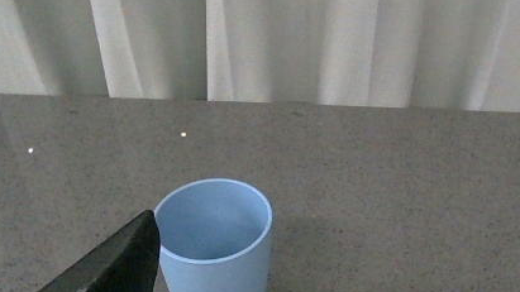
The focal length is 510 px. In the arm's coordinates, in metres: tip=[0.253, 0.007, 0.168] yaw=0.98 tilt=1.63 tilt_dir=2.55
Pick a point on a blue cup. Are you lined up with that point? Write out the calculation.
Blue cup: pixel (214, 223)
Going straight down, the gripper lands: below the picture
Offset right in the picture ~ -0.082 m
Offset up in the picture ~ 0.234 m
Picture right, in the arm's axes = (cos(yaw), sin(yaw)) = (cos(0.98), sin(0.98)) = (0.557, 0.830)
Picture up, in the arm's axes = (-sin(yaw), cos(yaw)) = (-0.830, 0.557)
Move = offset right * picture right + offset up * picture up = -0.082 * (0.557, 0.830) + 0.234 * (-0.830, 0.557) = (-0.240, 0.062) m
Target = tip + move = (0.253, 0.007) + (-0.240, 0.062) = (0.013, 0.069) m
Length of the move = sqrt((-0.240)**2 + 0.062**2) = 0.248 m
Lined up (within 0.02 m)? 0.248 >= 0.02, so no
